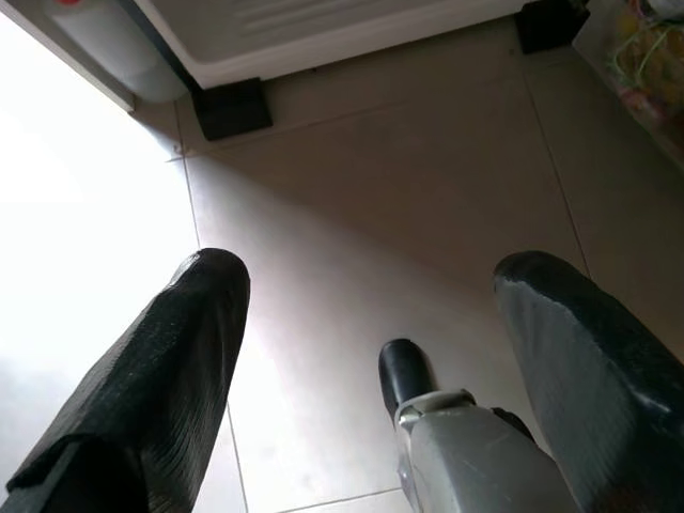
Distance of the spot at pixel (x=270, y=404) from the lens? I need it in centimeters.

~65.8 cm.

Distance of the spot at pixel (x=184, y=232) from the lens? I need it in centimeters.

~71.3 cm.

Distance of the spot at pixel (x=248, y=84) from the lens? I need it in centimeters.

~70.2 cm.

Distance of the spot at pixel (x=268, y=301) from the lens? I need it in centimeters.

~68.4 cm.

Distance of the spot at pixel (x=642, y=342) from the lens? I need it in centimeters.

~6.3 cm.

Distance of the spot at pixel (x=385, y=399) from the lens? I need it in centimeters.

~62.9 cm.

